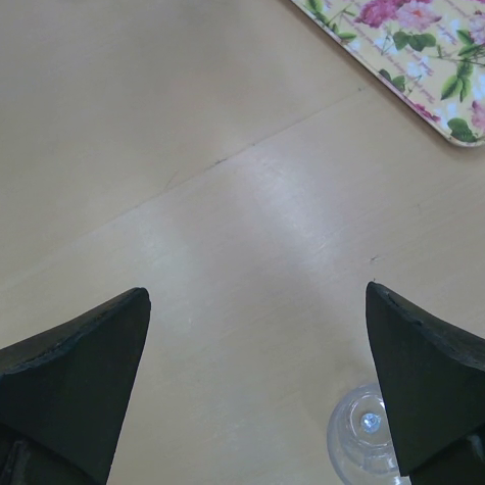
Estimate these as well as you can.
Question: Suppose a robot must pull the floral tray seen at column 428, row 45, not push it, so it ends up further off-centre in the image. Which side of the floral tray seen at column 428, row 45 should the gripper hold, right or left?
Answer: right

Question: Swinging the camera to the left, is the floral tray seen at column 428, row 45 lost from view earlier or later than the middle of the current shot?
Answer: earlier

